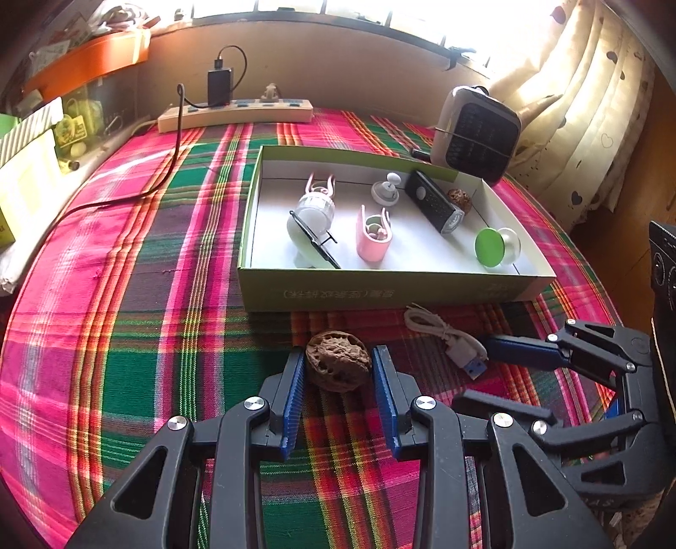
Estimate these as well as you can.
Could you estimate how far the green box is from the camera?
Maybe 13.6 cm.

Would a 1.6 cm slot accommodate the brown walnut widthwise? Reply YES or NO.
NO

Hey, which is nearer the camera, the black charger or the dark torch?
The nearer one is the dark torch.

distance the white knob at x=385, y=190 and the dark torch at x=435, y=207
Roughly 4.8 cm.

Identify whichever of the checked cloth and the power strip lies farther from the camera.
It would be the power strip.

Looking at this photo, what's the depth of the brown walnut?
The camera is 10.4 cm from the brown walnut.

